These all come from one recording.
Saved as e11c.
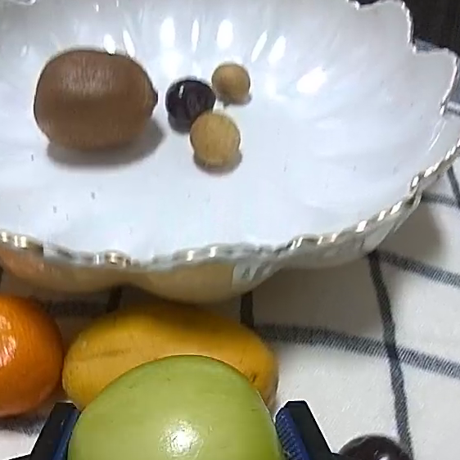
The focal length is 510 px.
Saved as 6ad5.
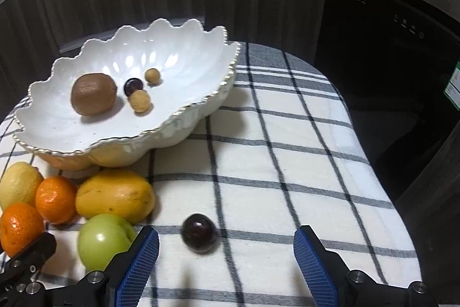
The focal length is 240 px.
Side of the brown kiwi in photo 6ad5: left.
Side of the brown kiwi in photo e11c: left.
